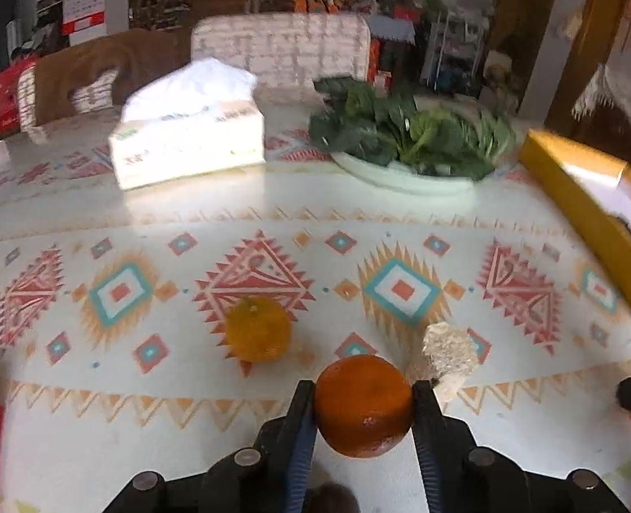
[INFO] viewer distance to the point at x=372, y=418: 94 millimeters
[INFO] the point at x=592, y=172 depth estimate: 398 millimeters
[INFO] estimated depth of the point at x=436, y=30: 3047 millimeters
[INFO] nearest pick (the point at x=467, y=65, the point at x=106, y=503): the point at x=106, y=503
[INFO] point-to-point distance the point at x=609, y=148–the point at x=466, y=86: 2399 millimeters
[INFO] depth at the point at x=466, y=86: 3140 millimeters
